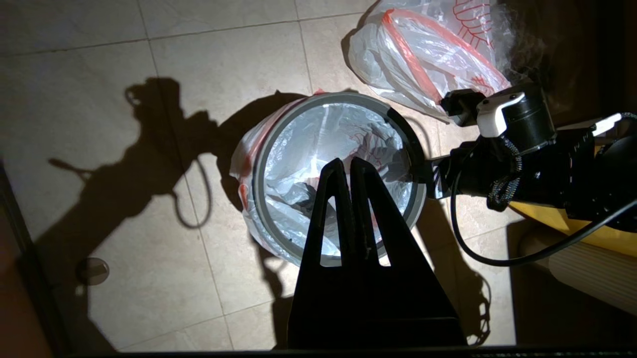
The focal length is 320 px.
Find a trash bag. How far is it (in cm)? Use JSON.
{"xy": [421, 55], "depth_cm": 61.9}
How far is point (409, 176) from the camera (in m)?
0.461
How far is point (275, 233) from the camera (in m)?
0.443
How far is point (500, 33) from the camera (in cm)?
71.4
